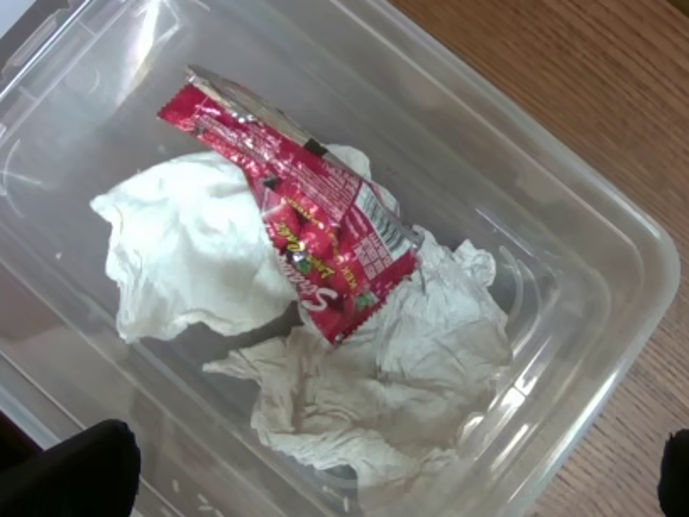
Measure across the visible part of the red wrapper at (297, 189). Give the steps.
Real span ≈ 12.5 cm
Endpoints: (213, 76), (382, 303)
Apparent span = √((382 − 213)² + (303 − 76)²) = 283 px
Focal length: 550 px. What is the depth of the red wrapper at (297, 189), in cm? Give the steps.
Distance = focal length × real span / apparent span = 550 × 12.5 / 283 = 24.3 cm
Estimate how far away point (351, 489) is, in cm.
27.1
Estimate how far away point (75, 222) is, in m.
0.288
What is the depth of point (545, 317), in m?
0.281
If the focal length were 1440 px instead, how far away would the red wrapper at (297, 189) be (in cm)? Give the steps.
Distance = focal length × real span / apparent span = 1440 × 12.5 / 283 = 63.6 cm
